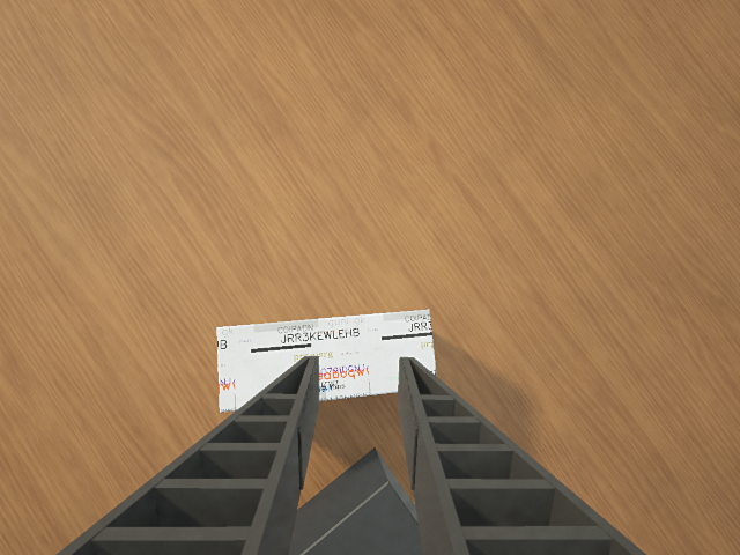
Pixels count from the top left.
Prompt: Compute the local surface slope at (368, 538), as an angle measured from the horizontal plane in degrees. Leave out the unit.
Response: 0

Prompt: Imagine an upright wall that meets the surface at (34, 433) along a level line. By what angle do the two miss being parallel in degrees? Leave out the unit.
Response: 90

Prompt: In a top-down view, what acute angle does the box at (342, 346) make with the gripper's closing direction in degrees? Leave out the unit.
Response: 6

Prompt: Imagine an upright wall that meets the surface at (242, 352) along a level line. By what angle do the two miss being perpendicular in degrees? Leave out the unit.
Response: 0

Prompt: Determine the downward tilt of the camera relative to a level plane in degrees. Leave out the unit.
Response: 79

